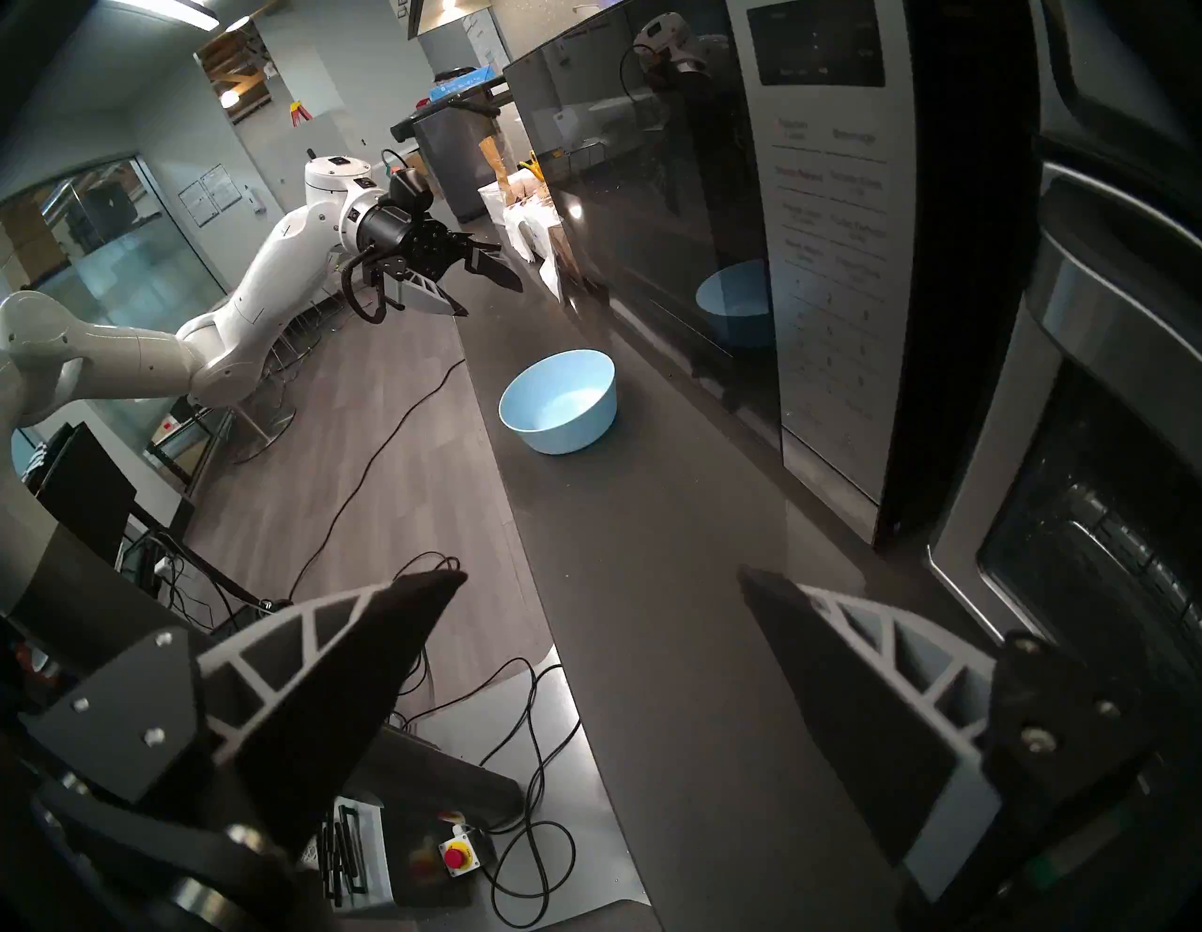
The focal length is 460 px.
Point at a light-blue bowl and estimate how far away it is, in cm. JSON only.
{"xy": [559, 399], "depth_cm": 49.3}
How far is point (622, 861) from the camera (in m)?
0.76
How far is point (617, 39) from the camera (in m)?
0.23
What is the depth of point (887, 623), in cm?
7.5
